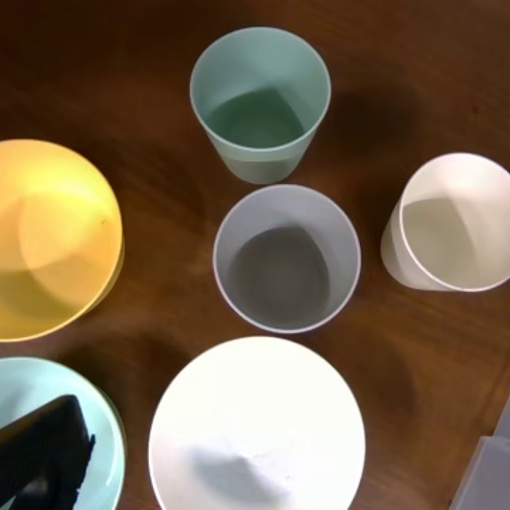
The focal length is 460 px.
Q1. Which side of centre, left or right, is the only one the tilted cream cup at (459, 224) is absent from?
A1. left

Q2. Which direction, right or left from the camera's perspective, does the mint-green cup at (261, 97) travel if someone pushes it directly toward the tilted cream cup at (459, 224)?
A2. right

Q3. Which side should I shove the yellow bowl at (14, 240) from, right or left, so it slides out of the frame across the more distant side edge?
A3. left

